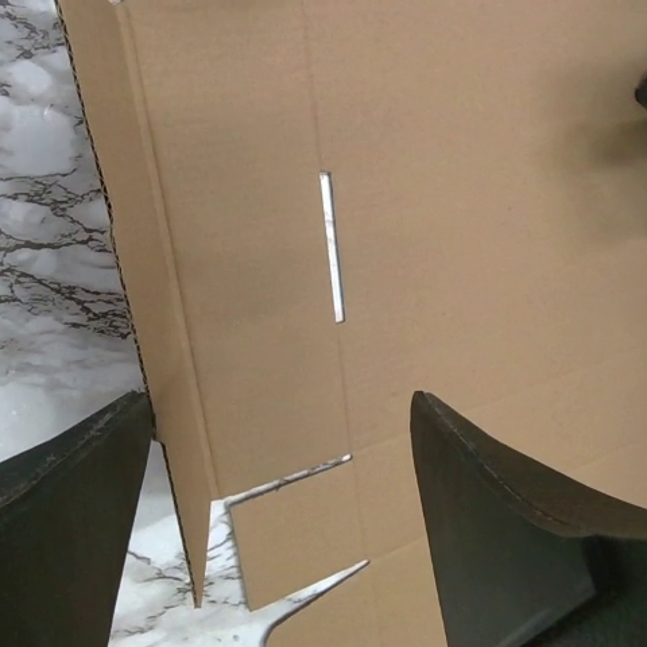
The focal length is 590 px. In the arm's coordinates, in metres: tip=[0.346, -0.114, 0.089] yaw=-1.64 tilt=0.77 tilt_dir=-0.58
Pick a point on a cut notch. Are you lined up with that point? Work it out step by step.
Cut notch: pixel (324, 175)
Going straight down, the gripper lands at: (198, 341)
Error right in the image ~ 0.050 m
Error up in the image ~ 0.060 m
Image right, in the arm's axes = (cos(yaw), sin(yaw)) = (cos(-1.64), sin(-1.64)) = (-0.069, -0.998)
Image up, in the arm's axes = (-sin(yaw), cos(yaw)) = (0.998, -0.069)
Move = error right * image right + error up * image up = 0.050 * (-0.069, -0.998) + 0.060 * (0.998, -0.069) = (0.056, -0.054) m
New position = tip + move = (0.346, -0.114) + (0.056, -0.054) = (0.402, -0.168) m
Length of the move = sqrt(0.056**2 + (-0.054)**2) = 0.078 m
Lined up (within 0.02 m)? 0.078 >= 0.02, so no
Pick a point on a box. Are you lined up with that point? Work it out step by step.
Box: pixel (534, 276)
Going straight down, the gripper lands at: (198, 341)
Error right in the image ~ 0.163 m
Error up in the image ~ 0.014 m
Image right, in the arm's axes = (cos(yaw), sin(yaw)) = (cos(-1.64), sin(-1.64)) = (-0.069, -0.998)
Image up, in the arm's axes = (-sin(yaw), cos(yaw)) = (0.998, -0.069)
Move = error right * image right + error up * image up = 0.163 * (-0.069, -0.998) + 0.014 * (0.998, -0.069) = (0.003, -0.164) m
New position = tip + move = (0.346, -0.114) + (0.003, -0.164) = (0.349, -0.278) m
Length of the move = sqrt(0.003**2 + (-0.164)**2) = 0.164 m
Lined up (within 0.02 m)? 0.164 >= 0.02, so no
